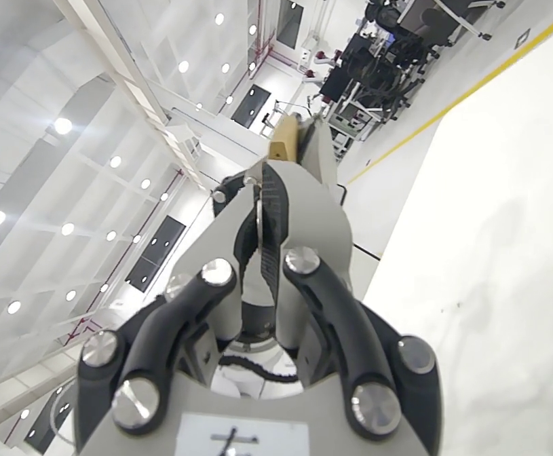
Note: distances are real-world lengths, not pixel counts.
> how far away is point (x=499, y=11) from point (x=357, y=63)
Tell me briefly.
Straight line: 1.94m.
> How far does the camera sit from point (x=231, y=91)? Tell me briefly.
6.65m or so.
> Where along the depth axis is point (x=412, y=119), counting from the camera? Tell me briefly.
About 3.72m from the camera.
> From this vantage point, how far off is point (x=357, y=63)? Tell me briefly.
Approximately 4.40m.
